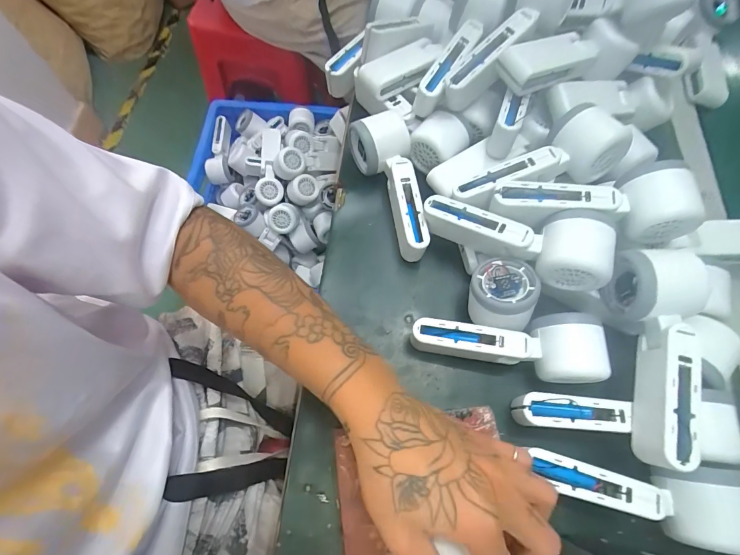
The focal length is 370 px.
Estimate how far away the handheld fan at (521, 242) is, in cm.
33.9
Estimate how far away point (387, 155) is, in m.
0.37
